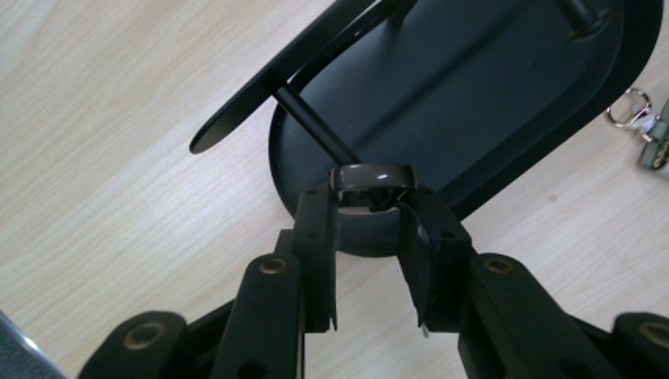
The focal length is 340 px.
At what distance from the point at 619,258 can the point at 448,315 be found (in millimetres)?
289

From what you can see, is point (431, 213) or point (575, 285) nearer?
point (431, 213)

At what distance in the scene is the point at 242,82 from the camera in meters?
0.257

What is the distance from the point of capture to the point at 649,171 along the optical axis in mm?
270

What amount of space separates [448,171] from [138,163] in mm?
241

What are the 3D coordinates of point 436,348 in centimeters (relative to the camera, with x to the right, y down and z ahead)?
(8.5, 13.3, 28.7)

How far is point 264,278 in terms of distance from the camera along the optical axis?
0.067 meters

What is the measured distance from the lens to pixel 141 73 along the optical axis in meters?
0.254

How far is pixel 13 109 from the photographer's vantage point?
0.255 meters

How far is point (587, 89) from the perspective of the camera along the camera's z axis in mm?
260

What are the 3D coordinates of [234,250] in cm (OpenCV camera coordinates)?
(-8.0, 4.8, 27.2)

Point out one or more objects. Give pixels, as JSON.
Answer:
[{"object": "dark glossy ring", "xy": [373, 176]}]

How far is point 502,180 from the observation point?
0.263m

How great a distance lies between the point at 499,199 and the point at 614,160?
3.80 inches

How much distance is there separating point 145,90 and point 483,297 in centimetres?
27.3

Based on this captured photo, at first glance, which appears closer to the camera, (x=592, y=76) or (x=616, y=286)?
(x=592, y=76)

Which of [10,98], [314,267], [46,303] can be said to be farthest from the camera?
[46,303]

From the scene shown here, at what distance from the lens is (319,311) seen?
0.256 ft
